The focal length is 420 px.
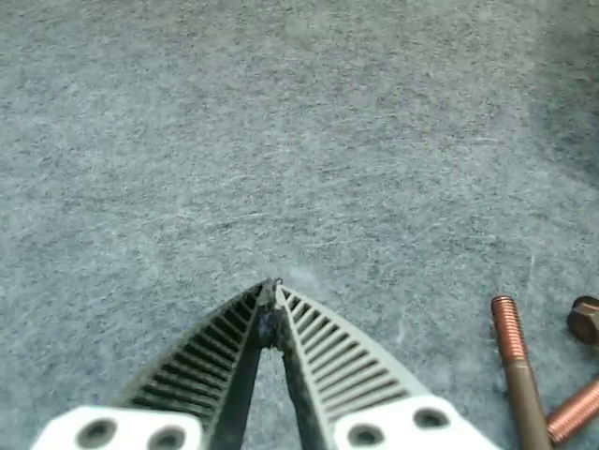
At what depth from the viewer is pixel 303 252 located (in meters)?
0.197

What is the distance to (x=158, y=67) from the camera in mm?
272

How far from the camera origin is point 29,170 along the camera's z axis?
231 mm

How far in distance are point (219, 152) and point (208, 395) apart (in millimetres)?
166

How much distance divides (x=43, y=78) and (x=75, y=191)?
0.103 metres

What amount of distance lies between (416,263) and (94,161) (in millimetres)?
179

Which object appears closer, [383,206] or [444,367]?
[444,367]

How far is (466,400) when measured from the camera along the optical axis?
0.162 meters

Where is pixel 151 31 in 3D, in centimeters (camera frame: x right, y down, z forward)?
(-10.3, -13.3, 29.2)

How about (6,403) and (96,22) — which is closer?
(6,403)

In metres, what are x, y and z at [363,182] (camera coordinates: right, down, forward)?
(0.033, -0.022, 0.217)

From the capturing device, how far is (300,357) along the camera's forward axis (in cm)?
9.6

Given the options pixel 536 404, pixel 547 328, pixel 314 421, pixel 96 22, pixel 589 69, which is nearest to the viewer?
pixel 314 421

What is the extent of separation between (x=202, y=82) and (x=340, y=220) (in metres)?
0.130

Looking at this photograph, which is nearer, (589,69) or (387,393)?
(387,393)

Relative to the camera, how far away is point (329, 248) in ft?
0.649

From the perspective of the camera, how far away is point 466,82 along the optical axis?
25.4 centimetres

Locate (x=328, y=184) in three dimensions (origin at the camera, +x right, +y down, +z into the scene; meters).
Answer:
(0.014, -0.021, 0.218)

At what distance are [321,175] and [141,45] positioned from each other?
16.3 centimetres

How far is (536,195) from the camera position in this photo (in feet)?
0.687

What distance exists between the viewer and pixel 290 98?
9.91 inches

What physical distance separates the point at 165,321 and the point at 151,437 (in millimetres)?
117

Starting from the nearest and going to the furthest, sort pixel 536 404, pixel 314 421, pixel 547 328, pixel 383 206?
pixel 314 421 < pixel 536 404 < pixel 547 328 < pixel 383 206
